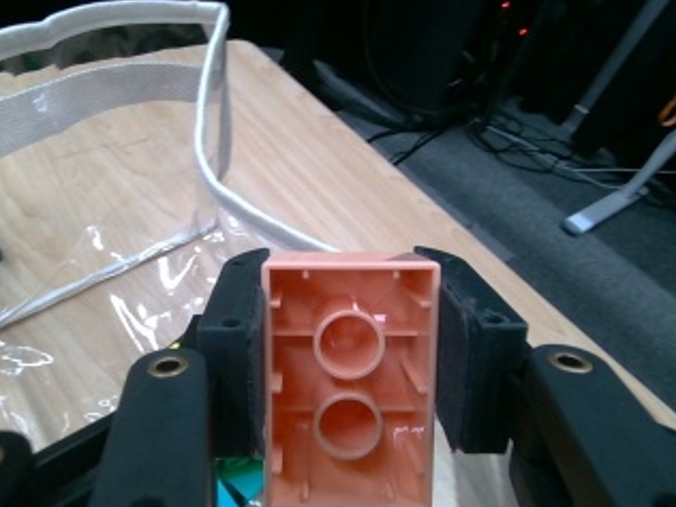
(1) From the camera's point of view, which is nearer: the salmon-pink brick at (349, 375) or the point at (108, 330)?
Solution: It's the salmon-pink brick at (349, 375).
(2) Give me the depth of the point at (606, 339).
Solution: Depth: 4.4 feet.
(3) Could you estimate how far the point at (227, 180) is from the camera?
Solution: It's 1.5 feet away.
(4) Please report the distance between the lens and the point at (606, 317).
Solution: About 4.6 feet.
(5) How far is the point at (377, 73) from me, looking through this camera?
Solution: About 5.6 feet.
